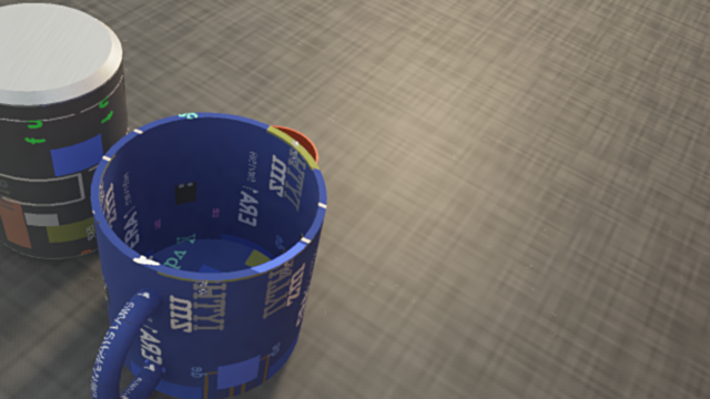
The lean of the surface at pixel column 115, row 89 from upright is 0 degrees.
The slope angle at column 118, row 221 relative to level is 90 degrees.
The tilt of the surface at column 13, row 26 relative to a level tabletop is 0 degrees.
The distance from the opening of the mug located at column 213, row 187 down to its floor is 0.087 m.
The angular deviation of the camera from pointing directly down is 45 degrees.
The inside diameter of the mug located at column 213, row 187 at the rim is 0.089 m.
